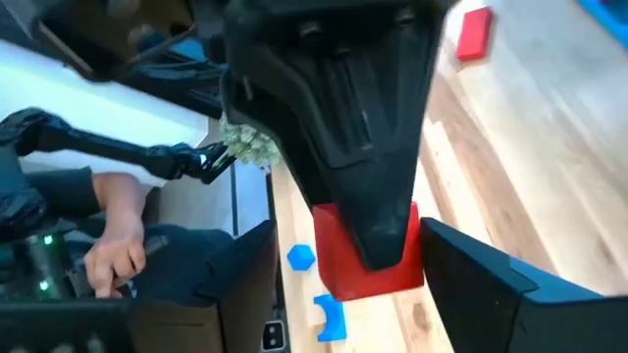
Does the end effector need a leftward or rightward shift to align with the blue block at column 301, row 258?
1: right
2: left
2
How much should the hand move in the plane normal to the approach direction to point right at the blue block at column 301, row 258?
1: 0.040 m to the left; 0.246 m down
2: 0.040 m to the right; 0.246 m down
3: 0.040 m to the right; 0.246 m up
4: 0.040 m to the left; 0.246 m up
1
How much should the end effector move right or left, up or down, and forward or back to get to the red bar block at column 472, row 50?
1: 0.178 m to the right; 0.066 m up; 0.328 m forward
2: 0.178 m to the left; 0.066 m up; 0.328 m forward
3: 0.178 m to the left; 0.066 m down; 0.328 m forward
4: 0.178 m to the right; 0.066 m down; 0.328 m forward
1
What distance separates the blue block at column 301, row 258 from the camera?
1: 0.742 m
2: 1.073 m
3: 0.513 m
3
